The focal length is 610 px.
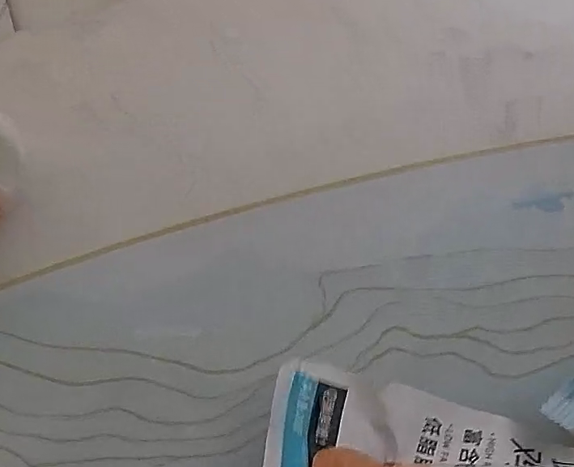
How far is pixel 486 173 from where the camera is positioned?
262mm

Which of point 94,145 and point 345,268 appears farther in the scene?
point 94,145

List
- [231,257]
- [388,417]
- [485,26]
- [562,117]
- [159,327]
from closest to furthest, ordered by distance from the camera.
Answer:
1. [388,417]
2. [159,327]
3. [231,257]
4. [562,117]
5. [485,26]

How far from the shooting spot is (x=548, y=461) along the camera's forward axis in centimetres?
14.4

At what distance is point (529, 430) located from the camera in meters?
0.161

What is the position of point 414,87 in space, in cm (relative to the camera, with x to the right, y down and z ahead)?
(6.7, -8.2, 32.2)

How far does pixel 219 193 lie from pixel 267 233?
0.035m

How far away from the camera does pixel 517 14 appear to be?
1.323ft

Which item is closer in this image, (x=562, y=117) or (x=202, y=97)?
(x=562, y=117)

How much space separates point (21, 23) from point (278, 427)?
3.630 feet

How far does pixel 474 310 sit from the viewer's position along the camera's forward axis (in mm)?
203

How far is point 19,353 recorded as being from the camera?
20.9 cm

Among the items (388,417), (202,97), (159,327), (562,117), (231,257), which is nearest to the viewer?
(388,417)

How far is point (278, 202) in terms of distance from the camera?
0.256 meters

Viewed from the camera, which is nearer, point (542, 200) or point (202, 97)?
point (542, 200)

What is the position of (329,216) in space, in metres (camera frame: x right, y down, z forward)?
(0.017, -0.007, 0.246)

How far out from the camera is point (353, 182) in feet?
0.860

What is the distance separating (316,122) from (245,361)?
144 mm

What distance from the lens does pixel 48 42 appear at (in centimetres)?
43.0

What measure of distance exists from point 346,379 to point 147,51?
291 millimetres

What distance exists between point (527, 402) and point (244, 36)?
0.302 meters

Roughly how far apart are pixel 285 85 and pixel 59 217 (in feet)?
0.464

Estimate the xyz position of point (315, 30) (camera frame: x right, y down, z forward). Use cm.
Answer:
(1.4, -13.5, 38.7)
